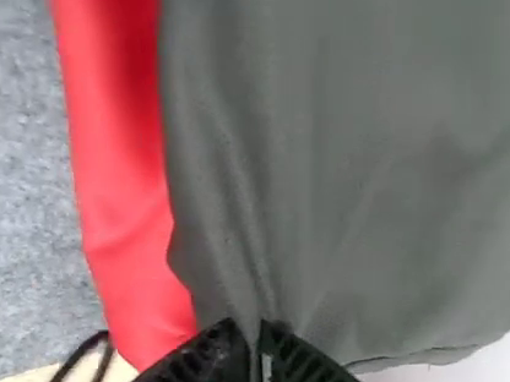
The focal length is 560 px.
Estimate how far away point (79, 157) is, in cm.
15.0
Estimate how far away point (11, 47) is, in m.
0.140
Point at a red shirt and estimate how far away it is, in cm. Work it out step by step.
Position in the image: (115, 162)
Edges: (72, 176), (164, 166)
Size in pixels = sqrt((164 - 72)^2 + (176 - 166)^2) = 93 px
True size ≈ 2.6 cm
Depth = focal length * true size / size in pixels = 560 * 2.6 / 93 = 15.7 cm
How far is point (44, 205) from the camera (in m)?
0.157
